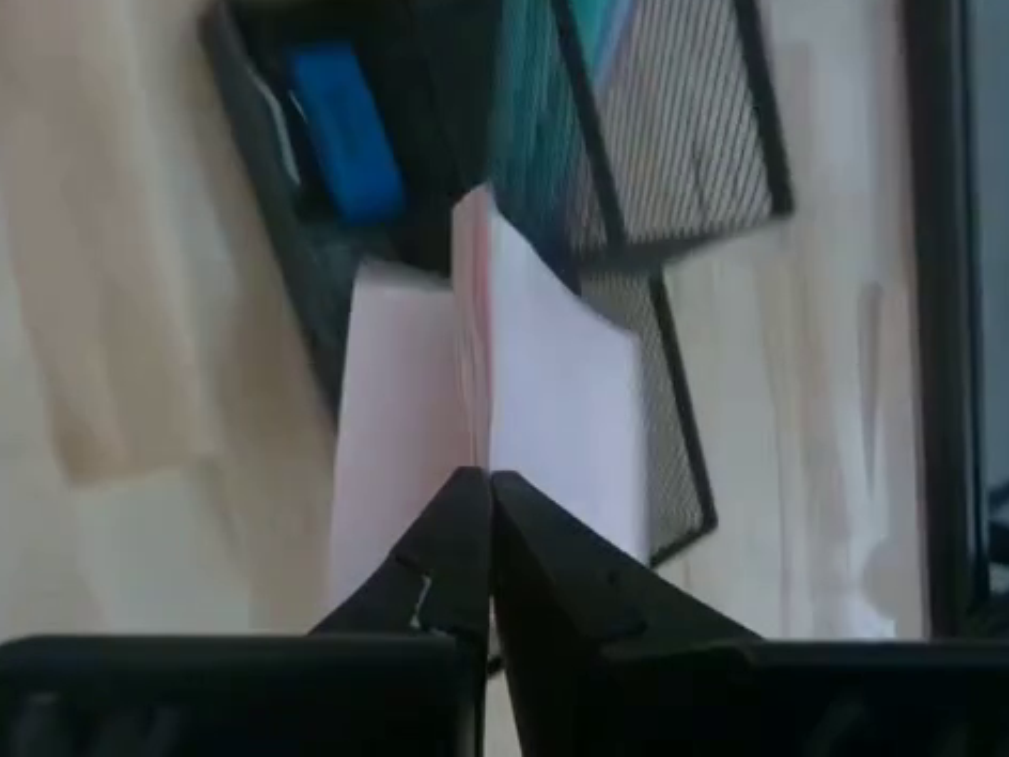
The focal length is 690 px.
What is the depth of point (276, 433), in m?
0.222
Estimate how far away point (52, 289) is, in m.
0.193
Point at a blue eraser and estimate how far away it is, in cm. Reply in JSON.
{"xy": [360, 170], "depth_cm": 20.7}
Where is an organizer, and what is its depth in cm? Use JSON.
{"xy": [559, 65], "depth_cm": 20.2}
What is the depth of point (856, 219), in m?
0.331
